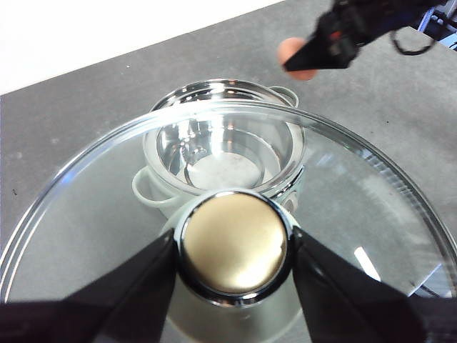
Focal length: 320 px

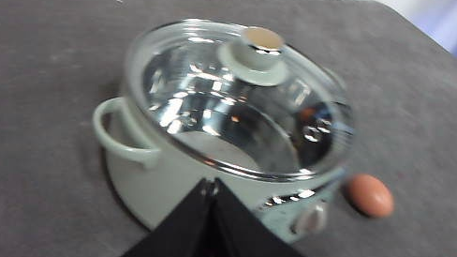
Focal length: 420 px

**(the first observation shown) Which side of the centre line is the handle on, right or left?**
left

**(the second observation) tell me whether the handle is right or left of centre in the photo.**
left

